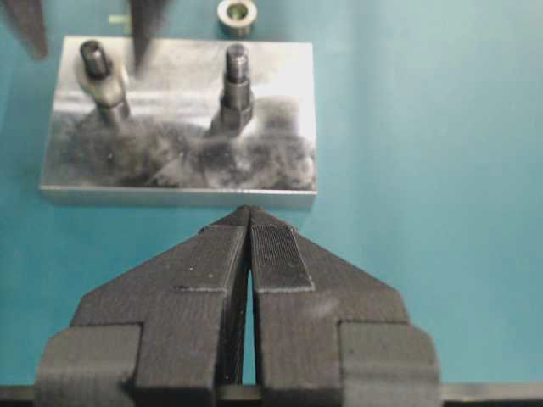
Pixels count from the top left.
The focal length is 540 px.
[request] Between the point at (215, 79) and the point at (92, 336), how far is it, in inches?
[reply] 10.3 in
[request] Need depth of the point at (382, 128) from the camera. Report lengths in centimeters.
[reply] 33.5 cm
